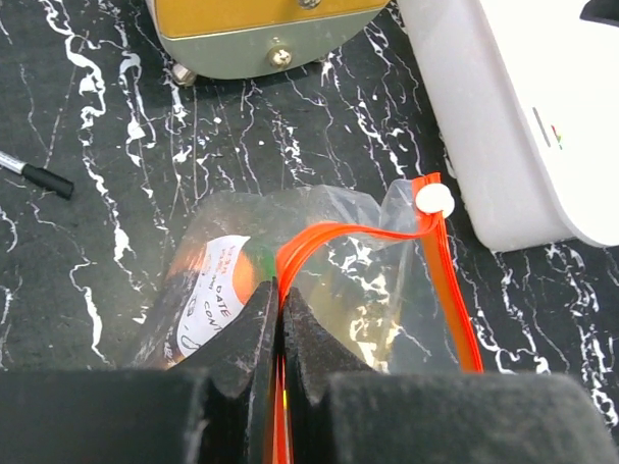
How far does the camera sit from the surface at (581, 73)?
Answer:
628 millimeters.
Determine whether the surface at (87, 167) is positioned farther from the camera than the surface at (308, 126).
Answer:
No.
If I'm looking through this camera, how far away is the surface at (254, 194)?
Answer:
426 millimeters.
